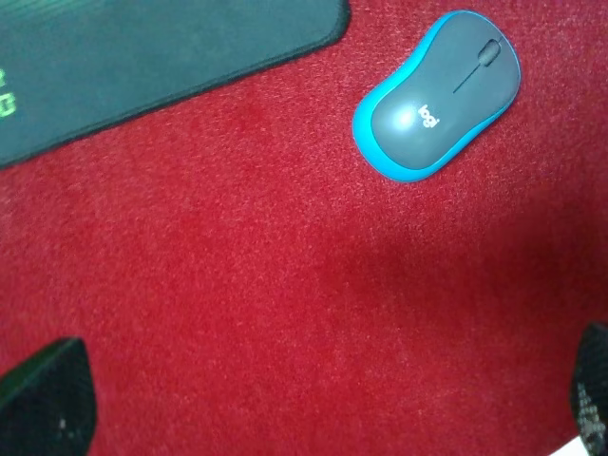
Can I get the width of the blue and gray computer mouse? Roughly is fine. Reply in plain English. Best guess: 0.05 m.
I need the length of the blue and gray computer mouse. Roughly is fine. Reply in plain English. Estimated 0.09 m.
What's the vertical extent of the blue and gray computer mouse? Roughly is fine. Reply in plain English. It's 0.04 m tall.
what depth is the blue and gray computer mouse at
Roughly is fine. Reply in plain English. 0.28 m.
